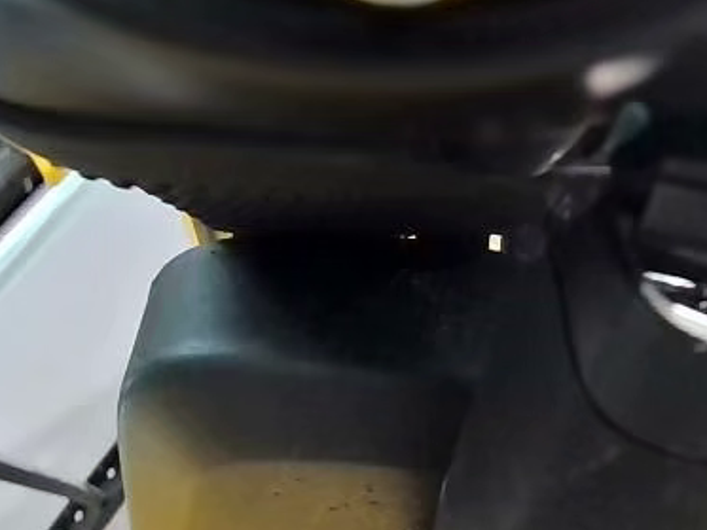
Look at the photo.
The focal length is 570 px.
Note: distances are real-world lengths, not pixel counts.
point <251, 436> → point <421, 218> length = 4 cm
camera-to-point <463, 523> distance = 7 cm
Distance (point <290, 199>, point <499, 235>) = 3 cm
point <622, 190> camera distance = 6 cm
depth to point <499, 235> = 7 cm
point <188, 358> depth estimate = 7 cm
